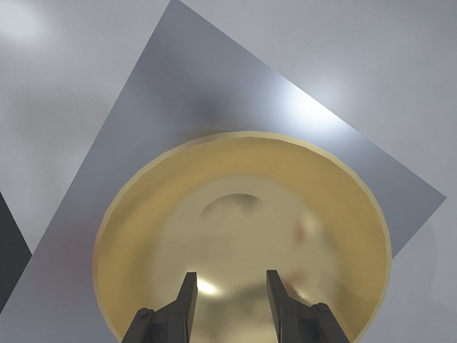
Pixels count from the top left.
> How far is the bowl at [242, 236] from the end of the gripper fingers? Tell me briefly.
Distance from the fingertips to the bowl: 5.8 cm.
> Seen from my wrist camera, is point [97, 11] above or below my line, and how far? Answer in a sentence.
The TCP, moving up or down in the tool frame to center on point [97, 11], needs to go 16.0 cm up.
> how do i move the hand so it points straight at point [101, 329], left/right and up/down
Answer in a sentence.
The planar move that aligns the end effector with point [101, 329] is 11.5 cm to the left and 9.4 cm down.
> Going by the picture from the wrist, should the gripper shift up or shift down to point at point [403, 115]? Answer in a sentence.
The gripper, to aim squarely at point [403, 115], must move in the image up.
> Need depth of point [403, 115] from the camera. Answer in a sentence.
Point [403, 115] lies at roughly 18.8 cm from the camera.
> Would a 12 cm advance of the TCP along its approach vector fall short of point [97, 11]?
No.
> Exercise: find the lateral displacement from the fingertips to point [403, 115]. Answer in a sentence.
To line the gripper up with point [403, 115], it needs to move 13.0 cm to the right.
